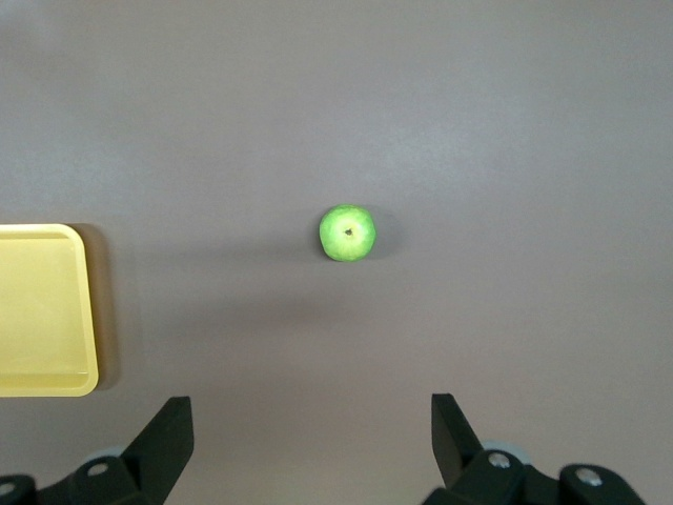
From the fingertips, how far forward (along the gripper axis) is the apple?
14.5 inches.

How far should you strafe to line up with the apple?
Right by 1.0 inches.

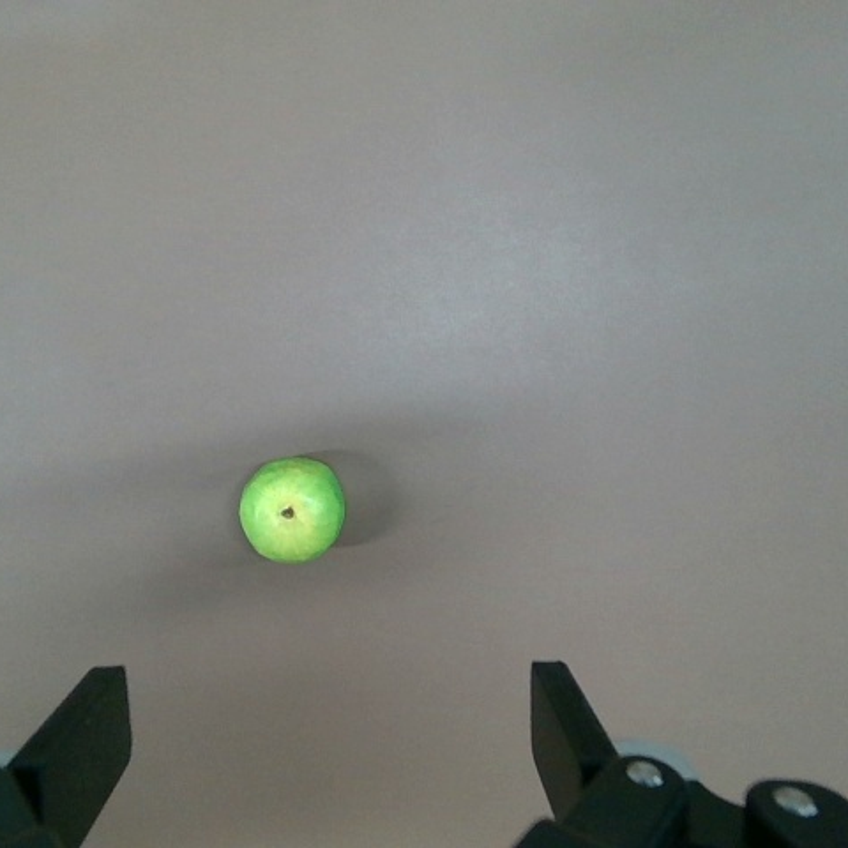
From the fingertips, how far forward (along the gripper axis) is the apple?
12.7 inches.

How far should you strafe to line up with the apple?
Left by 1.7 inches.

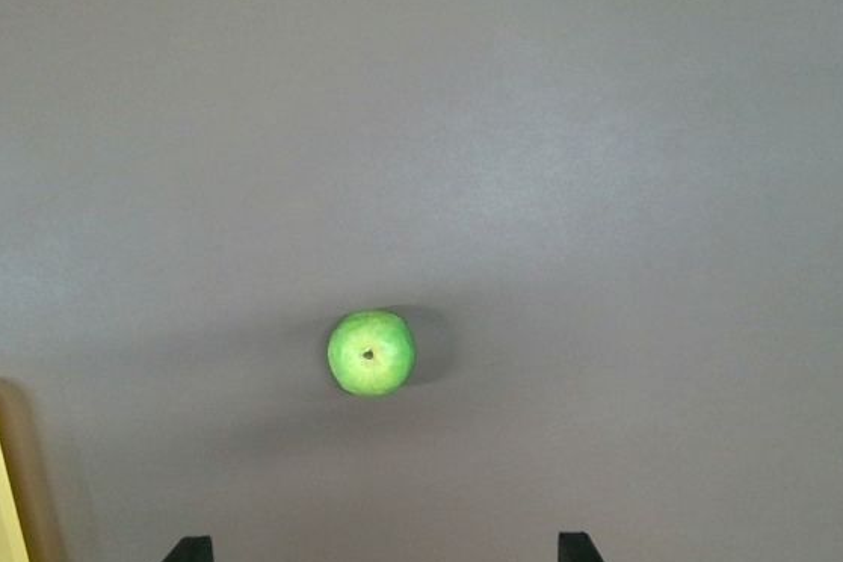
From the fingertips, how far forward (along the gripper axis) is the apple?
13.5 inches.

How far should you strafe to line up with the apple?
Left by 1.2 inches.

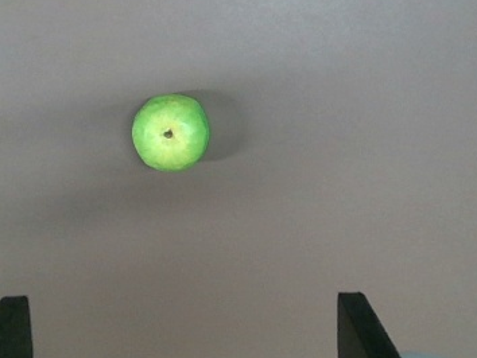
From the fingertips, how far forward (along the gripper axis) is the apple?
13.4 inches.

How far should you strafe to line up with the apple?
Left by 1.2 inches.

